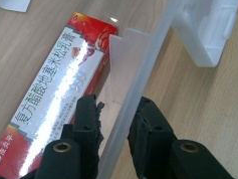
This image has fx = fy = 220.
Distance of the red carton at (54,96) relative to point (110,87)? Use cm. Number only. 4.8
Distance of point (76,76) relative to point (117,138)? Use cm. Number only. 8.7
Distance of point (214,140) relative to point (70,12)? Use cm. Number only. 17.1
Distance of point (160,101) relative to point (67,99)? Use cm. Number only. 7.7
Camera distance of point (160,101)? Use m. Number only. 0.184
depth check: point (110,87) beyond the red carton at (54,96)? yes
